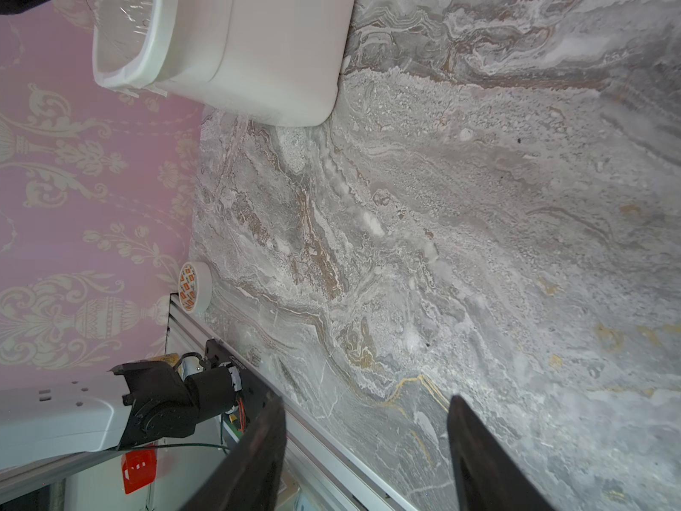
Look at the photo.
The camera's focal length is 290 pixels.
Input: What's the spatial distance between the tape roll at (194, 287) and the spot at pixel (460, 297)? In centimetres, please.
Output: Estimated: 48.1 cm.
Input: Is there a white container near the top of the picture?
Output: Yes, a white container is at the top, towards the left.
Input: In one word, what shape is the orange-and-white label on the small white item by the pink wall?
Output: Round
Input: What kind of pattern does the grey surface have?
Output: It has a swirling, marble-like pattern of veins.
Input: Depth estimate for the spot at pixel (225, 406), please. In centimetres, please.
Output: It's about 43.6 cm away.
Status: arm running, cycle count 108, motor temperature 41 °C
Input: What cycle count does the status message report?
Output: The status message reports a cycle count of 108.
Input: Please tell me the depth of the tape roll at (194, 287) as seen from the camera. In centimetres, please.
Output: It's roughly 54.6 cm from the lens.
